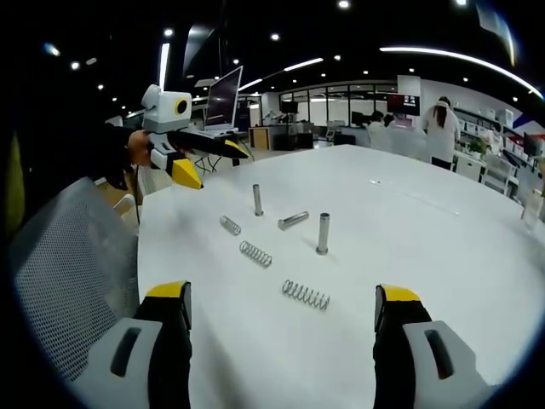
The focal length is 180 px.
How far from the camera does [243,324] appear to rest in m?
0.150

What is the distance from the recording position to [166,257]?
0.778 ft

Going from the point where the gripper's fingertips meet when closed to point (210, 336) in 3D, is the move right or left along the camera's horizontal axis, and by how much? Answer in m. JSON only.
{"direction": "left", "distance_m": 0.071}

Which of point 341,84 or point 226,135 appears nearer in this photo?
point 226,135

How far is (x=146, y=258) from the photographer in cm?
23.3

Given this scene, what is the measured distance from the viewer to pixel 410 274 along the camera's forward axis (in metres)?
0.176

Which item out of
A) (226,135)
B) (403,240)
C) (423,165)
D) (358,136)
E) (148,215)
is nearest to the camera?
(403,240)

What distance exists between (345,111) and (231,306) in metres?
6.122

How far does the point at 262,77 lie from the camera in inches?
172.45

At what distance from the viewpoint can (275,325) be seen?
148mm

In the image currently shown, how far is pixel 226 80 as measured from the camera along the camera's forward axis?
22.75 inches

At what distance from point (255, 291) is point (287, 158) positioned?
662mm

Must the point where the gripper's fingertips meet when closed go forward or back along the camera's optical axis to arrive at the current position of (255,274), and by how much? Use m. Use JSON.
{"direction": "forward", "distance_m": 0.085}

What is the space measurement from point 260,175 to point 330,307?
18.26 inches

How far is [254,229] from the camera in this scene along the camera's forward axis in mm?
298

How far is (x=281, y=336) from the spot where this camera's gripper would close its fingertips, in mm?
58

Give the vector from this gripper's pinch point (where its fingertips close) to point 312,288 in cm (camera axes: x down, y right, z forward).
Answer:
(2.8, 3.4, 6.1)

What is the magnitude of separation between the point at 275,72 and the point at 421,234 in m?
5.542

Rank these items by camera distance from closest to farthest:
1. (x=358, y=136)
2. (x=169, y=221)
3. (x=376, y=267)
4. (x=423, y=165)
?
1. (x=376, y=267)
2. (x=169, y=221)
3. (x=423, y=165)
4. (x=358, y=136)

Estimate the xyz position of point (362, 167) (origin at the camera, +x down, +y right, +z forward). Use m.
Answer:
(-0.151, 0.307, 0.609)

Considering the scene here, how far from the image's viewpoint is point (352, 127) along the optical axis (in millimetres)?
4027

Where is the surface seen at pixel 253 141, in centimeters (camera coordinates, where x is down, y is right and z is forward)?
(-198.5, -76.9, 505.4)

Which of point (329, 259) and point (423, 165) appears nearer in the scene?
point (329, 259)

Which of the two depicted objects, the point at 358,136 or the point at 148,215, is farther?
the point at 358,136

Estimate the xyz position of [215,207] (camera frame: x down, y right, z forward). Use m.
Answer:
(-0.001, -0.142, 0.382)

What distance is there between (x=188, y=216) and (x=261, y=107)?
608.9 cm

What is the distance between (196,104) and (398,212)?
20.377ft
